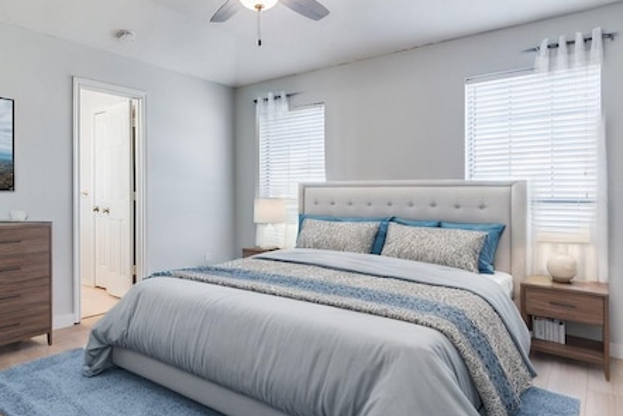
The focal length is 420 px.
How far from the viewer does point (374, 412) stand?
1655 millimetres

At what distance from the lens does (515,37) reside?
3655 millimetres

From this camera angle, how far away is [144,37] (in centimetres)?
392

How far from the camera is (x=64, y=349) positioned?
3.21 m

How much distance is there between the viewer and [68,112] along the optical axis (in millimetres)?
3647

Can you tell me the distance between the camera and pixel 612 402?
2.69 meters

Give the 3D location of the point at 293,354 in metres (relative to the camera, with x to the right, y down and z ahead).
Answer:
(-0.09, 0.66, 1.93)

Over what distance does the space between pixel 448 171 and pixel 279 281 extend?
2.10 m

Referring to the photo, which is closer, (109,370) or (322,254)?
(109,370)

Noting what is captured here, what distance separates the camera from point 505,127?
3.73m

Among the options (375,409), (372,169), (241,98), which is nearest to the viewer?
(375,409)

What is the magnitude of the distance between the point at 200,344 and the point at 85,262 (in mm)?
3950

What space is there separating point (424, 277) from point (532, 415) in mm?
894

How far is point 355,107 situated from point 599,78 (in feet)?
6.71

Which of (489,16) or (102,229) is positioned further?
(102,229)

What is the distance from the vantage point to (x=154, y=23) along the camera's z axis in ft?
12.5

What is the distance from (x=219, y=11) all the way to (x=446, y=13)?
1.89m

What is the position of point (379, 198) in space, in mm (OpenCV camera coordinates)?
(637, -99, 4143)

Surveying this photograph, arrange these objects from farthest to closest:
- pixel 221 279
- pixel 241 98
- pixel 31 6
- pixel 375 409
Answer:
pixel 241 98 → pixel 31 6 → pixel 221 279 → pixel 375 409

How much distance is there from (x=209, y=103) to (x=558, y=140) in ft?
12.0

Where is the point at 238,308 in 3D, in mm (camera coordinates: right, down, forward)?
(-386, 520, 2204)

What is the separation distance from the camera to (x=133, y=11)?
11.8 ft

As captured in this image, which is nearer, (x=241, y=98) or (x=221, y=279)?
(x=221, y=279)
